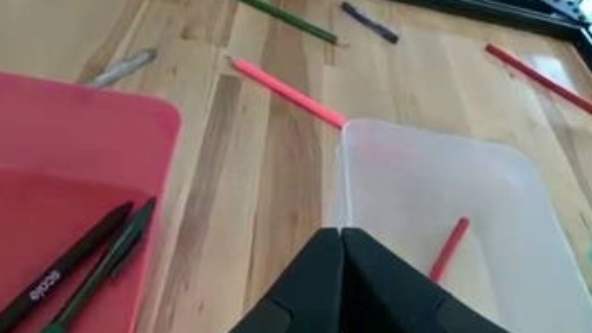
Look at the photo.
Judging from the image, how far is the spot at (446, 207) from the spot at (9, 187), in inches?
11.0 inches
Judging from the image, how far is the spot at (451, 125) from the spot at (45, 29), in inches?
13.9 inches
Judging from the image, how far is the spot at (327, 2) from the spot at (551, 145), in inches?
10.9 inches
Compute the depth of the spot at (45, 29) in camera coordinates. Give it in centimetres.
44.2 centimetres
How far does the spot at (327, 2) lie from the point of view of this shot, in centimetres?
59.6 centimetres
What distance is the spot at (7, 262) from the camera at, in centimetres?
28.2 centimetres
